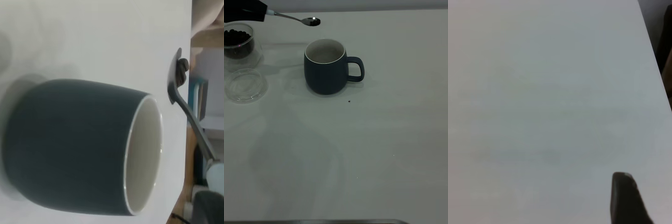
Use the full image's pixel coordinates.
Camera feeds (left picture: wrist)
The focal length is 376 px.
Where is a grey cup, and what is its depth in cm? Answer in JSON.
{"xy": [79, 147], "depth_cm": 23.1}
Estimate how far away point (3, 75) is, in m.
0.256
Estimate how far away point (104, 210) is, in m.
0.240
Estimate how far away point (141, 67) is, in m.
0.516
